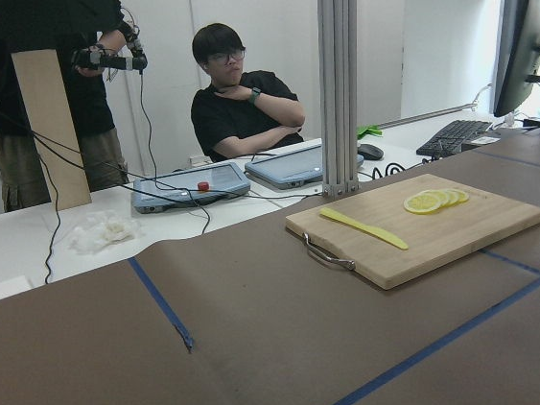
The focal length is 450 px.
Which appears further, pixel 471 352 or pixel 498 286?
pixel 498 286

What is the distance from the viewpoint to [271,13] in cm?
276.1

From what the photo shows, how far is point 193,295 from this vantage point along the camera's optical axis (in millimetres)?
567

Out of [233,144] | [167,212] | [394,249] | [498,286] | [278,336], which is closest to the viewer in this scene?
[278,336]

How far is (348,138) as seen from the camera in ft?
2.585

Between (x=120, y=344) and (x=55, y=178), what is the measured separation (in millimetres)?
785

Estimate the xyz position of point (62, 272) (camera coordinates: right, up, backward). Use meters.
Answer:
(-0.399, -0.134, -0.868)

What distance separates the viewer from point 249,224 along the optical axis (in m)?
0.750

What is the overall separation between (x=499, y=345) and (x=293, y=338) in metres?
0.206

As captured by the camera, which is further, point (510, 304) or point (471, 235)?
point (471, 235)

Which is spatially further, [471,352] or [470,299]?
[470,299]

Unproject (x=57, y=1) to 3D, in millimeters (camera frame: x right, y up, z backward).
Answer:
(-496, 469, -1045)

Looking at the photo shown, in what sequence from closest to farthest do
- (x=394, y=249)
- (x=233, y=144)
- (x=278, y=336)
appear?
(x=278, y=336)
(x=394, y=249)
(x=233, y=144)

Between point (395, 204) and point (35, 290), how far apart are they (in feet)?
1.798

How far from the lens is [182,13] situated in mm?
2471

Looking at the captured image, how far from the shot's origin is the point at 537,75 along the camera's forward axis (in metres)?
1.326

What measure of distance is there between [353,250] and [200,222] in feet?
1.665

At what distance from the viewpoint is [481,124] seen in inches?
62.17

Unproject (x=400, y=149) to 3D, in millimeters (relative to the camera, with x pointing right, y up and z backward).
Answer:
(422, 172, -1435)

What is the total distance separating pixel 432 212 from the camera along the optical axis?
688mm

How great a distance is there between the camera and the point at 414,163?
1.290 meters

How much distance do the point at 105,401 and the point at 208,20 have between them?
247.8cm

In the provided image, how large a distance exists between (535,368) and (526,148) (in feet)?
2.481
